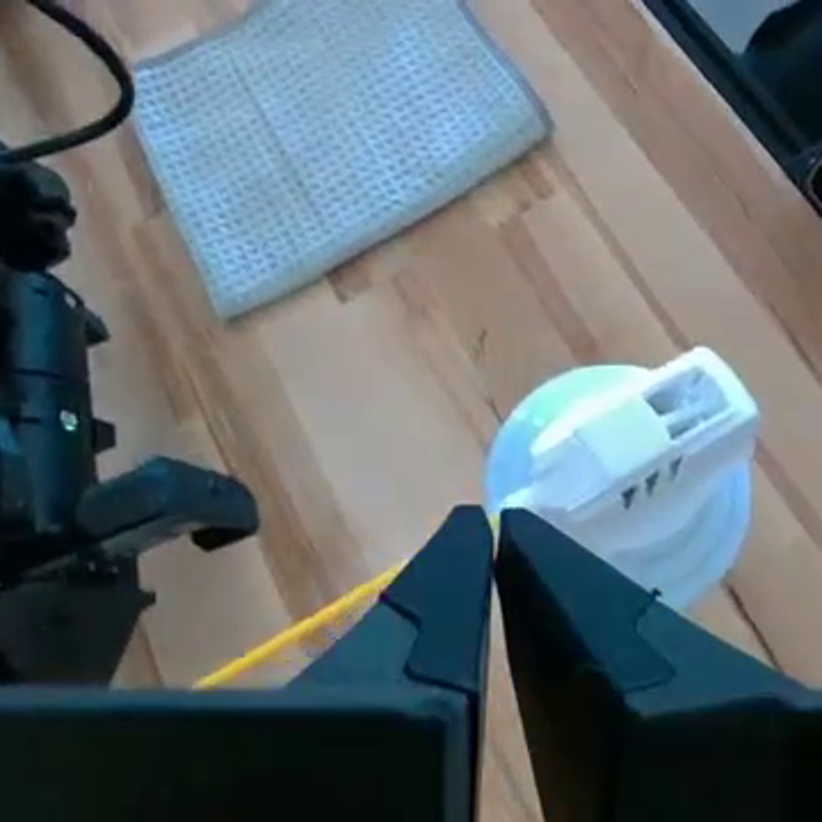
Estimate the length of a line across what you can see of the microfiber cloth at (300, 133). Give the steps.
Actual size ≈ 21.6 cm
Endpoints: (168, 202), (488, 36)
Apparent size = √((488 − 168)² + (202 − 36)²) = 360 px
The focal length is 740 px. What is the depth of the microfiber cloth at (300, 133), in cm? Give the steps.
Distance = focal length × actual size / apparent size = 740 × 21.6 / 360 = 44.4 cm
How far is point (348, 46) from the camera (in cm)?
45.8
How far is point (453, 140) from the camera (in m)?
0.41
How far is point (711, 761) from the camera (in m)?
0.04
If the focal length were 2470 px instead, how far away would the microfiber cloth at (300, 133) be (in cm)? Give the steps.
Distance = focal length × actual size / apparent size = 2470 × 21.6 / 360 = 148.2 cm
